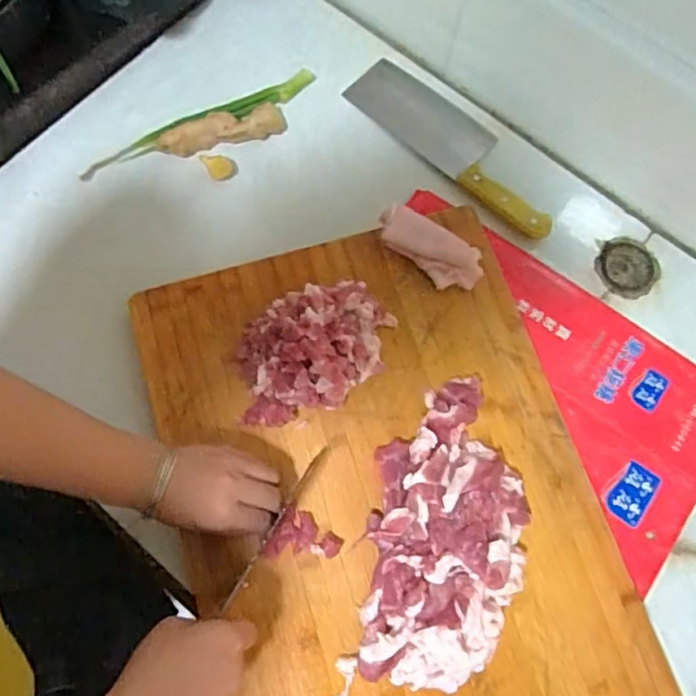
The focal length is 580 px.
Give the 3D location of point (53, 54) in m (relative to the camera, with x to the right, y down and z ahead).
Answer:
(-0.308, -0.307, 0.604)

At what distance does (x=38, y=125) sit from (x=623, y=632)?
780 mm

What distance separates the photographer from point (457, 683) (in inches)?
18.69

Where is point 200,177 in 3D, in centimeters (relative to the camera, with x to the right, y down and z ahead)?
(-16.5, -19.0, 64.5)

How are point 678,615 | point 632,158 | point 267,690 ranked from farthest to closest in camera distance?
point 632,158 → point 678,615 → point 267,690

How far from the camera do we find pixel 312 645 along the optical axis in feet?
1.609

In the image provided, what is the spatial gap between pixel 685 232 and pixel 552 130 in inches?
7.28

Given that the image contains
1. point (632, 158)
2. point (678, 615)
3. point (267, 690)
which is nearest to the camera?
point (267, 690)

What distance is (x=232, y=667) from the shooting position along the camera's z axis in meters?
0.400

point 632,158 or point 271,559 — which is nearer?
point 271,559

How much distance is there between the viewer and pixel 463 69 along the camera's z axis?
678 millimetres

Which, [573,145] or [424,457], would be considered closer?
[424,457]

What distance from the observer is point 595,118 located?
602 millimetres

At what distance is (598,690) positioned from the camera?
492 millimetres

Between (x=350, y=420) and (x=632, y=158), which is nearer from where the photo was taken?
(x=350, y=420)

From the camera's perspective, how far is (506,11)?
0.585 metres

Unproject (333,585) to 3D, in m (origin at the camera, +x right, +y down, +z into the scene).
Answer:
(-0.012, 0.206, 0.502)

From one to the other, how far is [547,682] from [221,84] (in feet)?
2.282

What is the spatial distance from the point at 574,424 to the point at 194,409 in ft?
1.229

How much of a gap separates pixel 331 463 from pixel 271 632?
15.1 cm

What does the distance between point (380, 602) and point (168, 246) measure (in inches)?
16.88

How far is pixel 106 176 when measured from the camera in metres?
0.646

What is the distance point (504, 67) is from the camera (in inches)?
25.29
